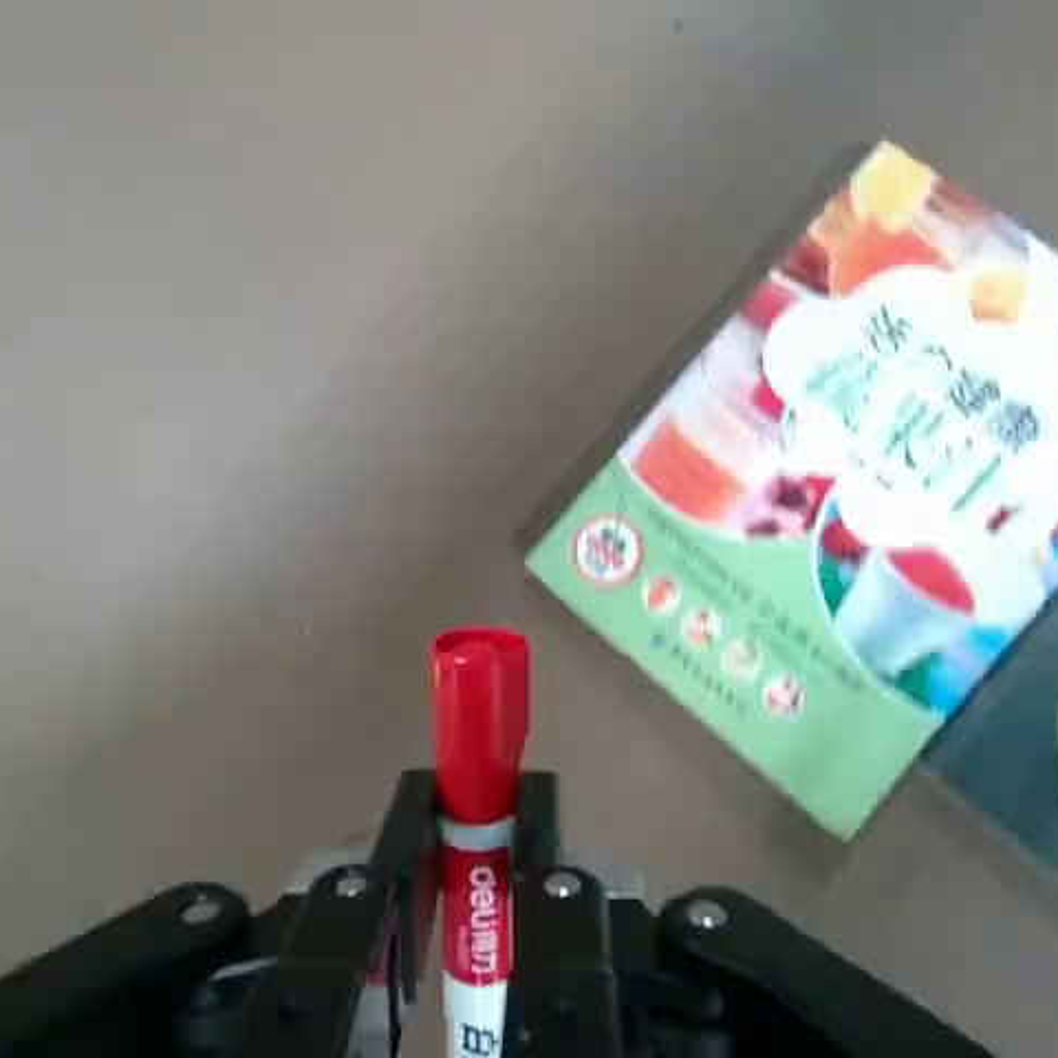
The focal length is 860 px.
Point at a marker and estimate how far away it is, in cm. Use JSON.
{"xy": [477, 662], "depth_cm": 13.9}
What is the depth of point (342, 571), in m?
0.394
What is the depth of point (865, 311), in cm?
36.0
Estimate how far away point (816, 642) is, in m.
0.349
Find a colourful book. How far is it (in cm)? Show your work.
Pixel: (880, 468)
Edge pixels: (719, 329), (1042, 609)
Apparent span = √((1042 − 719)² + (609 − 329)²) = 427 px
Actual span ≈ 17.4 cm
Distance from the camera = focal length × actual span ÷ apparent span = 860 × 17.4 ÷ 427 = 35.0 cm
